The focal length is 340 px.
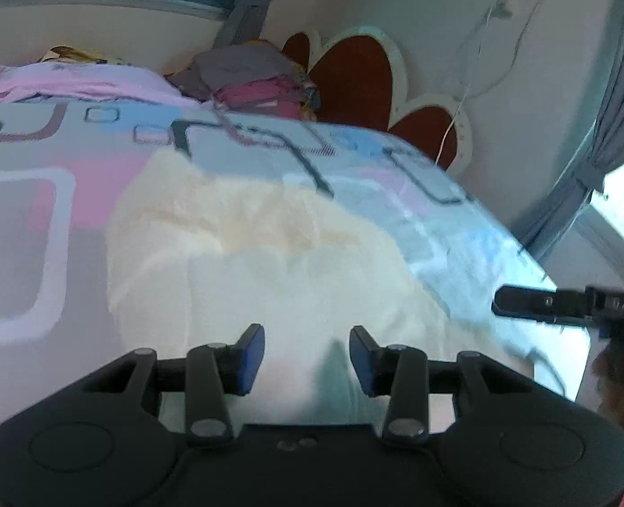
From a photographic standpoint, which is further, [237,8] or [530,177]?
[237,8]

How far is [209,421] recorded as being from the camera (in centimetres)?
6.2

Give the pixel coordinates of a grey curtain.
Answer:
(621, 82)

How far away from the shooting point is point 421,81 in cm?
128.4

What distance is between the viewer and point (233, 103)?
4.235 feet

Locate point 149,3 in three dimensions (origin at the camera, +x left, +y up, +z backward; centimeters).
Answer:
(85.9, 132.8, -126.5)

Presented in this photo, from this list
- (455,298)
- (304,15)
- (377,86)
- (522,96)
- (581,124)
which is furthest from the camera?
(304,15)

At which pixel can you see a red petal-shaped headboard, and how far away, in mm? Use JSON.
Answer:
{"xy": [353, 68], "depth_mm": 1464}

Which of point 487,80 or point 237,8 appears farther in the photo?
point 237,8

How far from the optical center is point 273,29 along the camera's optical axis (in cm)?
171.8

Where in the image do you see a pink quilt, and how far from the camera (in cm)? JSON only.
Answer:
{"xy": [69, 82], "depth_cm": 52.9}

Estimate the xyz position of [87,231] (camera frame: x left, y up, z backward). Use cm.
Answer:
(23.1, 2.2, -29.1)

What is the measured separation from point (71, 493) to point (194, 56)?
6.242 feet

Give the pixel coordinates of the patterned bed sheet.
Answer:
(11, 226)

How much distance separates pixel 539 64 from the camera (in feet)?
2.936

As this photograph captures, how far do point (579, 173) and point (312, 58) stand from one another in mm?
1470

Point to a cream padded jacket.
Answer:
(248, 253)

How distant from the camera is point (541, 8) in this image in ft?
2.634

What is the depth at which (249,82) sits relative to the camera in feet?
4.379

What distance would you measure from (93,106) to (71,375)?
51.0cm

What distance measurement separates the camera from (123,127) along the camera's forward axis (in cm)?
45.8

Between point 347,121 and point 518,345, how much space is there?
1.344 m
